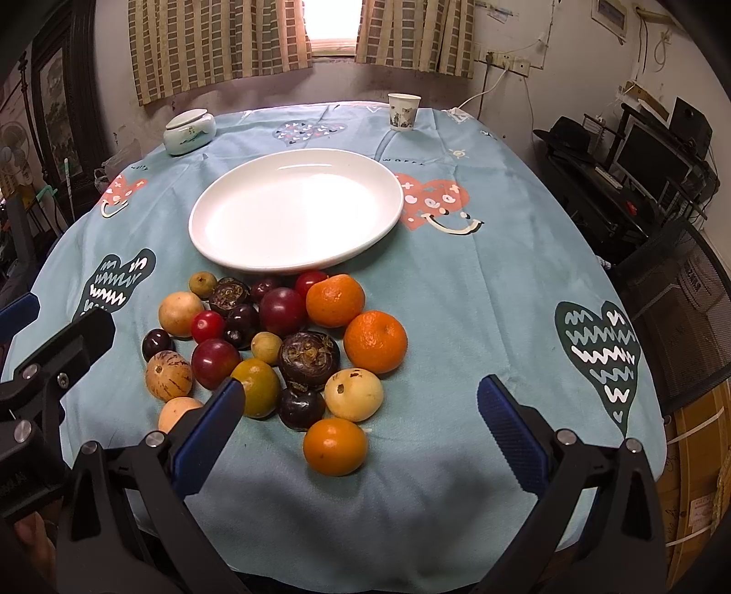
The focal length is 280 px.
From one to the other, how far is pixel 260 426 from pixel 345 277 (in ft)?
0.416

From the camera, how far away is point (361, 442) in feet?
0.497

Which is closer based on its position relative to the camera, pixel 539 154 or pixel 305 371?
pixel 305 371

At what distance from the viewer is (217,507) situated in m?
0.134

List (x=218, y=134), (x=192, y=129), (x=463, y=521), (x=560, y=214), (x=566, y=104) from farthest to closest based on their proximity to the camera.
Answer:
1. (x=566, y=104)
2. (x=218, y=134)
3. (x=192, y=129)
4. (x=560, y=214)
5. (x=463, y=521)

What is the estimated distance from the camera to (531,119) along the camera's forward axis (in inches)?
38.01

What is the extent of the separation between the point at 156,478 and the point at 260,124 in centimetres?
73.2

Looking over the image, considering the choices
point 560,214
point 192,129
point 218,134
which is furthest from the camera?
point 218,134

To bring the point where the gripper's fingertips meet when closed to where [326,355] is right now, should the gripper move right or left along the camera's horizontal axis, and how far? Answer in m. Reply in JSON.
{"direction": "left", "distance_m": 0.026}

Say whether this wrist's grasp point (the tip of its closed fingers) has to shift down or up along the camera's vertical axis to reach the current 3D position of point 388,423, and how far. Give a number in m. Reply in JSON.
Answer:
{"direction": "down", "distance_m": 0.052}

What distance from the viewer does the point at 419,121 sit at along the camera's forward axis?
1.913ft

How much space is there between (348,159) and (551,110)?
1.297 metres

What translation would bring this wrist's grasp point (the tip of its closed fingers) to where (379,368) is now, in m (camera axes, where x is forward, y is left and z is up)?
(0.062, -0.011, -0.012)

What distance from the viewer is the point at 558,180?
3.085 ft

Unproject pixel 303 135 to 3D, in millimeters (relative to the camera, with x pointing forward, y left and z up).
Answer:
(513, 124, 344)

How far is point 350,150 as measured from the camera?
0.456 meters

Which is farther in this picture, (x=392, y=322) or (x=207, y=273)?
(x=207, y=273)

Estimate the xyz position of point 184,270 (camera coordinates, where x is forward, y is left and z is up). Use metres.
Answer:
(0.270, 0.199, 0.032)

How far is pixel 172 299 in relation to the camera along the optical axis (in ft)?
0.689

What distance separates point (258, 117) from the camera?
606 mm

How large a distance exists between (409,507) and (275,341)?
0.153m

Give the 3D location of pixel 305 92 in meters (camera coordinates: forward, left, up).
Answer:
(0.974, 0.250, 0.907)

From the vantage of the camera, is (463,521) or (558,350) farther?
(558,350)

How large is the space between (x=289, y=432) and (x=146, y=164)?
2.229 feet

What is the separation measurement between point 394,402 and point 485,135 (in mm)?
610

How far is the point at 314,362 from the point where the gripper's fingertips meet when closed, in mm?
71

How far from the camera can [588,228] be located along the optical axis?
795 millimetres
